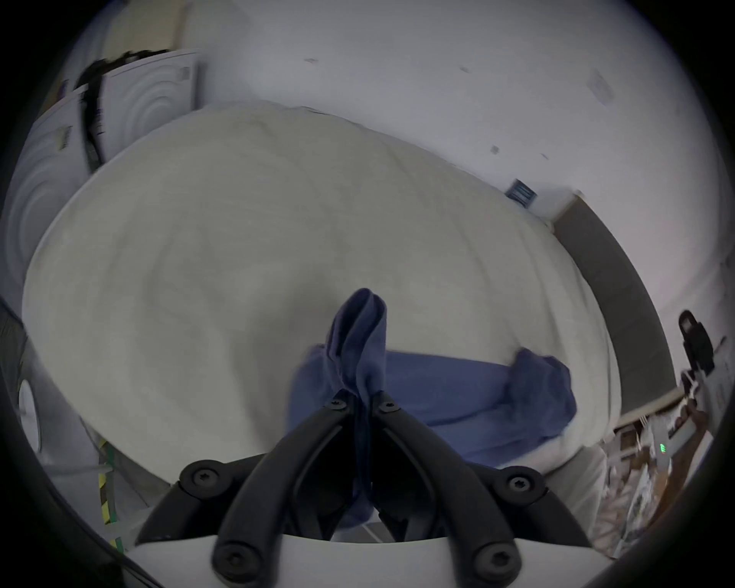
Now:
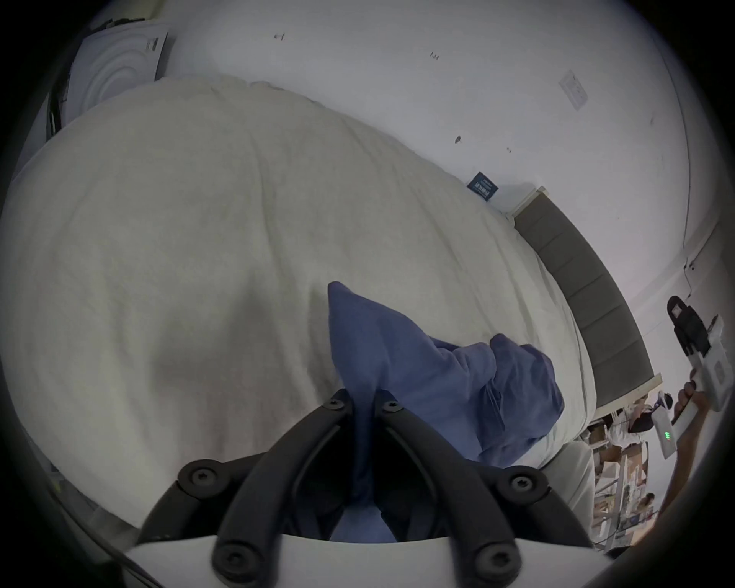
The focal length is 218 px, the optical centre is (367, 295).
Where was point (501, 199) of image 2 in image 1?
[540, 205]
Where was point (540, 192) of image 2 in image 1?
[576, 196]
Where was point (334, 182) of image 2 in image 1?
[384, 220]
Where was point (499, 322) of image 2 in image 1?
[523, 334]
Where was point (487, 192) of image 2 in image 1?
[525, 198]
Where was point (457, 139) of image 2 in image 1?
[493, 149]
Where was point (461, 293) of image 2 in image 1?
[489, 311]
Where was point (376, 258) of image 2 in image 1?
[419, 288]
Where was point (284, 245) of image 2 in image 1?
[353, 284]
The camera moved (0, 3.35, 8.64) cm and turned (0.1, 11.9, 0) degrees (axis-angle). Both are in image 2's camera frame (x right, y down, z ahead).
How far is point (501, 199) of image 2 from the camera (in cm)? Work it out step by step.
Match in image 1: (540, 205)
Lens distortion: too large to triangulate
Depth by eye ≈ 108.6 cm
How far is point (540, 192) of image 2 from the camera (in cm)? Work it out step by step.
Match in image 1: (576, 196)
Lens distortion: too large to triangulate
Depth by eye ≈ 92.1 cm
